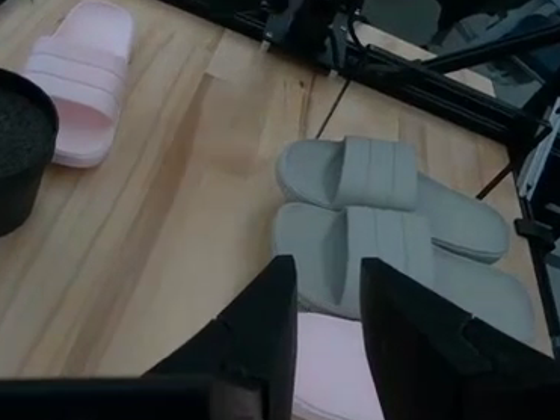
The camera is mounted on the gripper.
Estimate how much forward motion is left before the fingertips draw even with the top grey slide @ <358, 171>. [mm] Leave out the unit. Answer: 349
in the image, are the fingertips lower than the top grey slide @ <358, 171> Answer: yes
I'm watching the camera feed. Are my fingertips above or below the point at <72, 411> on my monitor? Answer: above
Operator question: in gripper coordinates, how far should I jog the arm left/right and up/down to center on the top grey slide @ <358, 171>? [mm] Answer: right by 57, then down by 78
